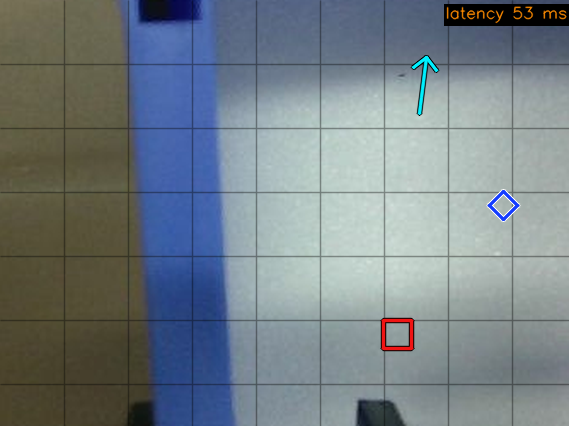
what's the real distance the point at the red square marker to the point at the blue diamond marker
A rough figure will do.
0.05m
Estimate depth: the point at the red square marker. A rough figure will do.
0.24m
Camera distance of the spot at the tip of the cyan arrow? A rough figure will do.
0.22m
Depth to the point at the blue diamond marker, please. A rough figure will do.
0.24m
